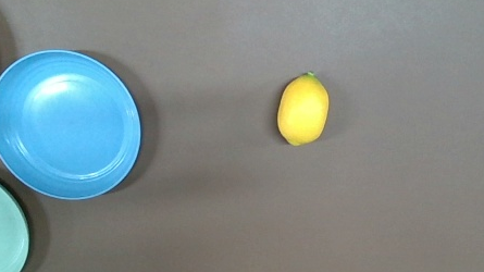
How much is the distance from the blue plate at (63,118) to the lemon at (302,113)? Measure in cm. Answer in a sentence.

I'd say 32.4 cm.

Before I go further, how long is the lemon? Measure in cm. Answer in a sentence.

It's 9.3 cm long.

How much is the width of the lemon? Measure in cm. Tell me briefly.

6.0 cm or so.

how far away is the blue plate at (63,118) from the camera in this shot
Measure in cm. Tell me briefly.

Around 56.8 cm.

